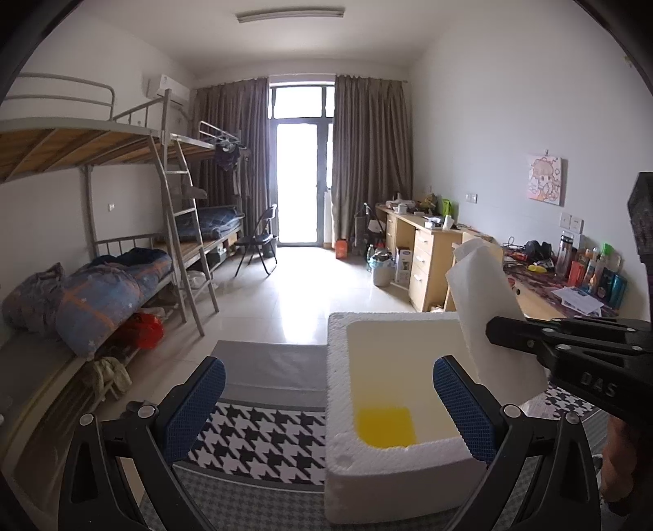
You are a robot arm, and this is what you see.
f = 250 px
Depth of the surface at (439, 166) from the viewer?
2.51 m
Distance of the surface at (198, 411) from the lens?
0.08 m
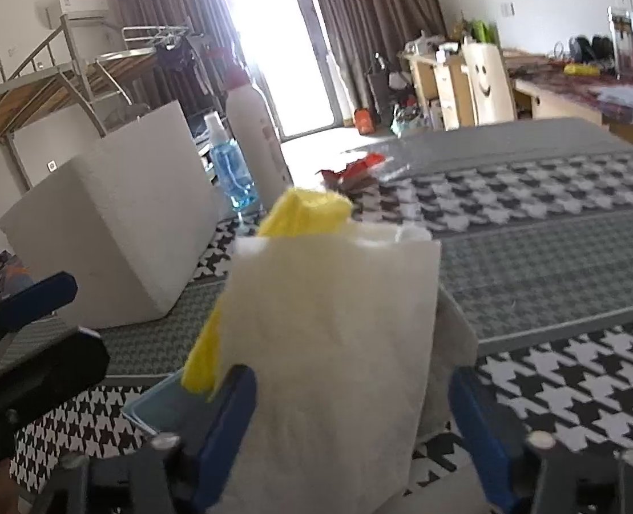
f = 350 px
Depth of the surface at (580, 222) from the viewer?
0.22 m
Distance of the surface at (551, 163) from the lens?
0.32 m
